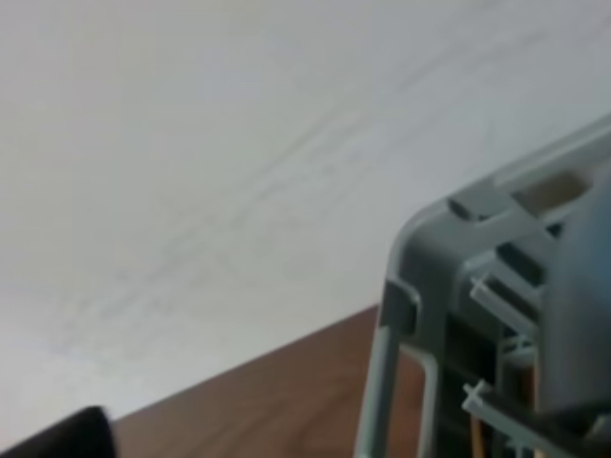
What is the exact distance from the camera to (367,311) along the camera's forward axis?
1.562 feet

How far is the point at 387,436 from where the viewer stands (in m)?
0.257

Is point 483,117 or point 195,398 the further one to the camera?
point 195,398

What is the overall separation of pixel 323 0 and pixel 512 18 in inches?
3.60

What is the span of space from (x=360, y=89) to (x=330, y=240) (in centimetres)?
13.7

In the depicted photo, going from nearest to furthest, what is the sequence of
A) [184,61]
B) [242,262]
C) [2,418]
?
[184,61], [242,262], [2,418]

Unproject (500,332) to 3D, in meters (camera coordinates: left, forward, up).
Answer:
(-0.112, 0.311, -0.059)

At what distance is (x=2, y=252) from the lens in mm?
528

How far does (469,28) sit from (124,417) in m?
0.743

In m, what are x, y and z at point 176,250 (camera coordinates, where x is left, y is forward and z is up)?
(0.103, 0.470, -0.018)

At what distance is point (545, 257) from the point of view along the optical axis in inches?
11.46

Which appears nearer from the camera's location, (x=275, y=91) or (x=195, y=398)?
(x=275, y=91)

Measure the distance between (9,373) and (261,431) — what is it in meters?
0.430

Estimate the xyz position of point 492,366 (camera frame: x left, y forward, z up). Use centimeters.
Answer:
(-10.5, 30.5, -7.8)

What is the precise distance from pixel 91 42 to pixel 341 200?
17.4 cm

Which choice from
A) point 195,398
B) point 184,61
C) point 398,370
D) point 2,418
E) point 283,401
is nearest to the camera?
point 398,370

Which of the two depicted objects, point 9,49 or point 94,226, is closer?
point 9,49

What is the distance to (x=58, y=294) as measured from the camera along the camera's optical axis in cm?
57.0

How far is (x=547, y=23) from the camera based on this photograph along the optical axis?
10.21 inches

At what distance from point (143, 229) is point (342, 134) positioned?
0.199 meters

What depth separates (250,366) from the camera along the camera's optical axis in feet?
1.952

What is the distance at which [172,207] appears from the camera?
0.427m

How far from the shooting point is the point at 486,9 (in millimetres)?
261
